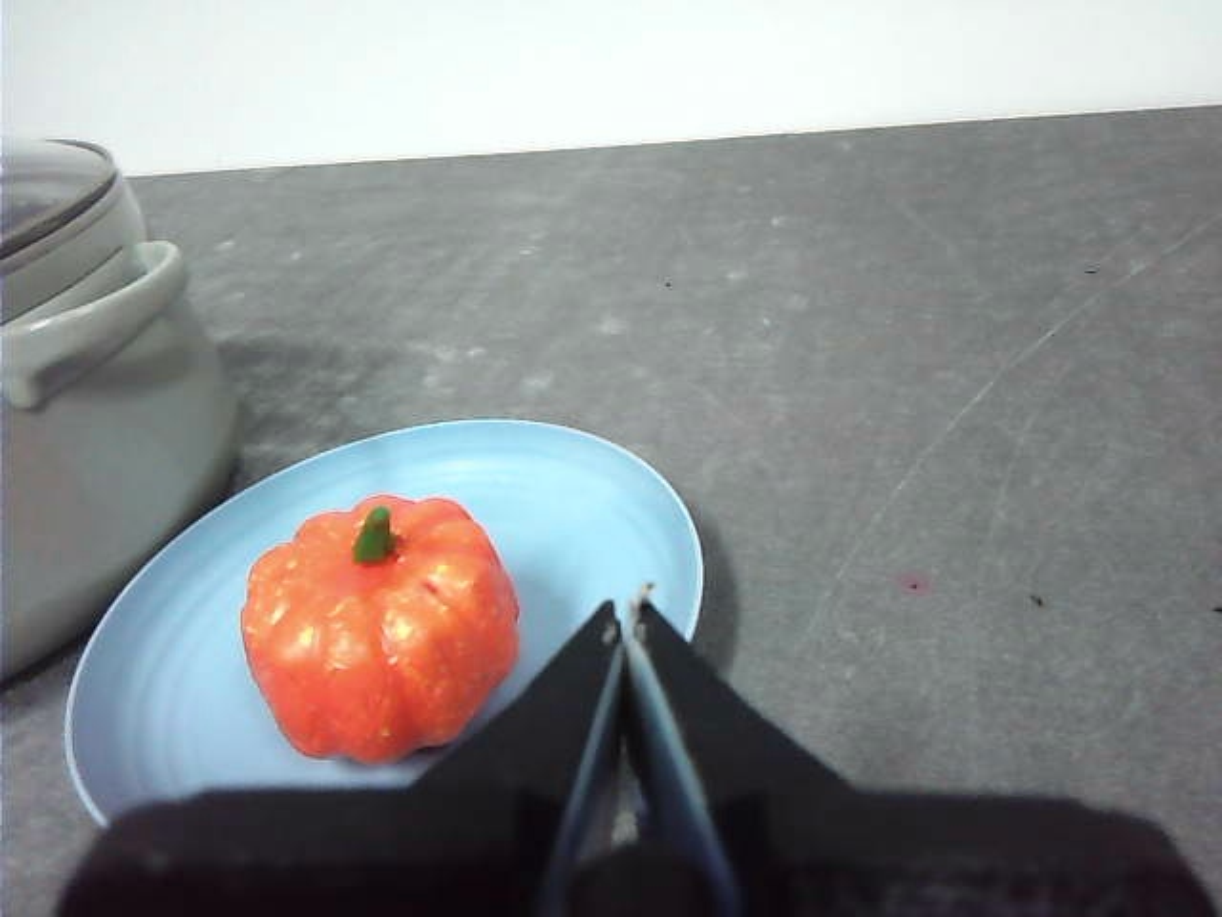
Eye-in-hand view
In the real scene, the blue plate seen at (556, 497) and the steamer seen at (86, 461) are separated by 16.0cm, point to point.
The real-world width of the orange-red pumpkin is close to 7.3cm.
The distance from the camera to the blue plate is 34.0cm.
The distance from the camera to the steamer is 28.3cm.
